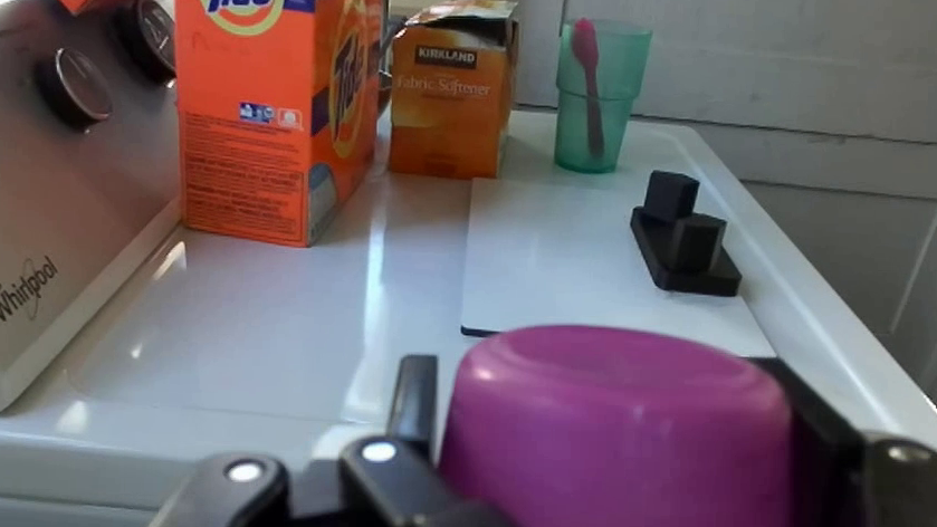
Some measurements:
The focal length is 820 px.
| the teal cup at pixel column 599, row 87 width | 0.075 meters |
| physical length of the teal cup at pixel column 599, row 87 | 0.147 meters |
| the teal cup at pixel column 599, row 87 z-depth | 0.807 meters |
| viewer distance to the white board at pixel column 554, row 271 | 0.606 meters |
